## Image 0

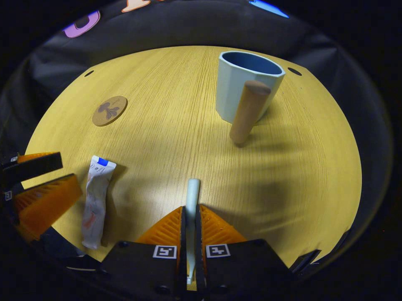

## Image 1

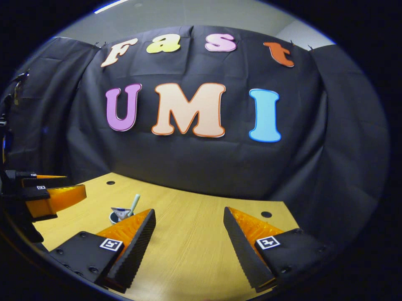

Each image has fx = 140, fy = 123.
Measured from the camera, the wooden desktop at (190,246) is 0.303 m away.
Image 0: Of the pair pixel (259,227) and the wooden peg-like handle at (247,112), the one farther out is pixel (259,227).
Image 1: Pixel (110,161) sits 0.688 m from the camera.
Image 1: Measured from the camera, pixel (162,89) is 0.638 m away.
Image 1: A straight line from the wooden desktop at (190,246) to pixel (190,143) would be 0.521 m long.
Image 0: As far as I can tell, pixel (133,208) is 0.141 m from the camera.
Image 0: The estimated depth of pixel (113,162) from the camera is 0.168 m.
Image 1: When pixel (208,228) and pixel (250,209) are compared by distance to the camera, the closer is pixel (208,228).
